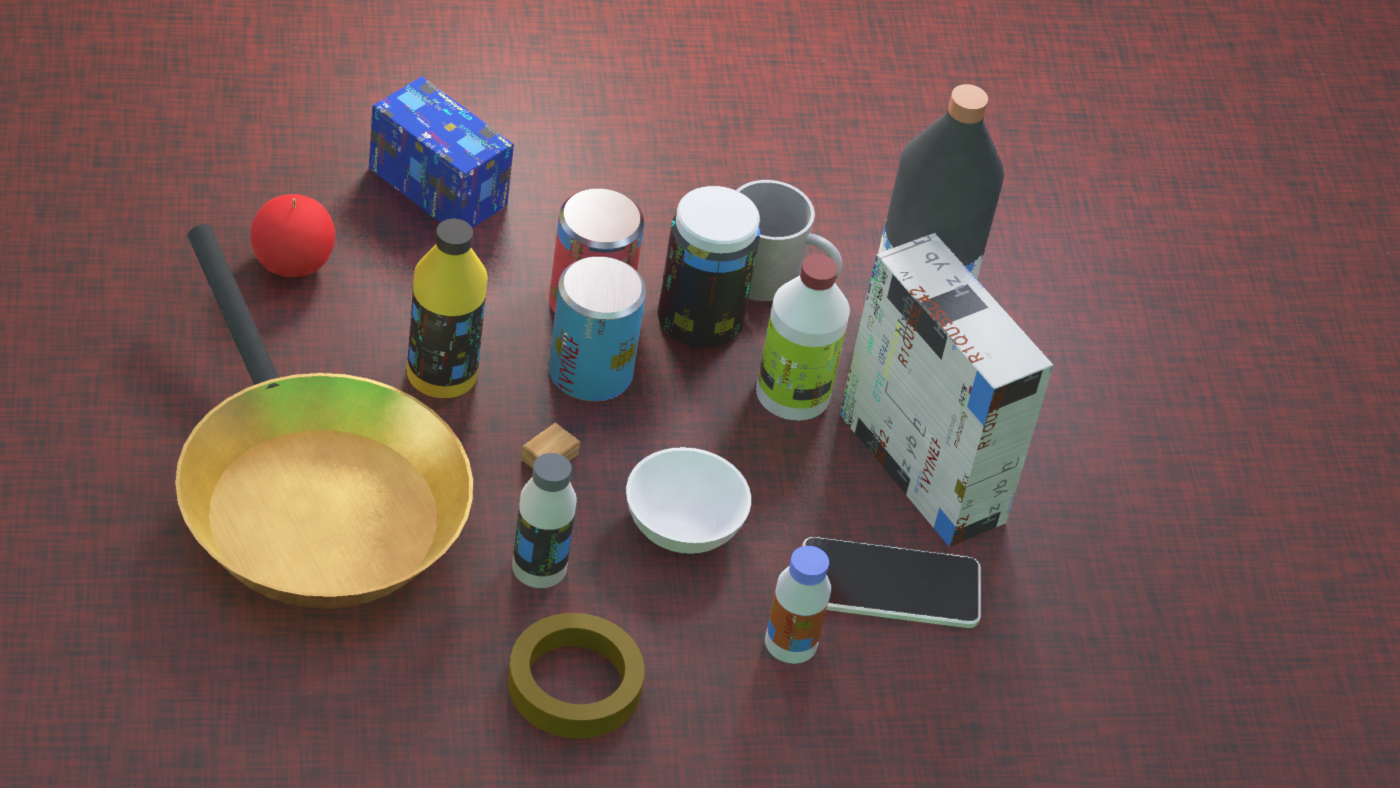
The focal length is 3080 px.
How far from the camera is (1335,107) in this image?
9.996ft

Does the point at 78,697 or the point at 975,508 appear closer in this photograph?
the point at 78,697

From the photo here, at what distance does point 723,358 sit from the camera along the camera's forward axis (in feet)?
8.890

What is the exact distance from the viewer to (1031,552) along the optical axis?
259.9 cm

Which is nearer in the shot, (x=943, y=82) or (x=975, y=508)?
(x=975, y=508)

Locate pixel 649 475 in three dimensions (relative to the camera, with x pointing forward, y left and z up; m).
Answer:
(2.572, 0.042, -0.068)

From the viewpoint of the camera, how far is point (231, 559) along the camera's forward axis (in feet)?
8.148

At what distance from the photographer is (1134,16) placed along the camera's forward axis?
122.26 inches

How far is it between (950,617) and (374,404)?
513mm

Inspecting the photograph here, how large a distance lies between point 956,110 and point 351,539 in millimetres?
605

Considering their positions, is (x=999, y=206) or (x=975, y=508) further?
(x=999, y=206)

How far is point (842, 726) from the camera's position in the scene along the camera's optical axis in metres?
2.450

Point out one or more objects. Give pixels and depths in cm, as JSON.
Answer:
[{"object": "block", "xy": [550, 443], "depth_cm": 259.0}, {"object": "jar", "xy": [709, 267], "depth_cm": 263.5}]

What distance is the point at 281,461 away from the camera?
2561 millimetres

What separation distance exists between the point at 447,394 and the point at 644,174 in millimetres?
345

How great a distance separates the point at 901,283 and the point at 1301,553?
1.424ft

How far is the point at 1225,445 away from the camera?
2.713 meters

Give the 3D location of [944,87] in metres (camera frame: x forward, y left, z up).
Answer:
(2.995, -0.238, 0.298)
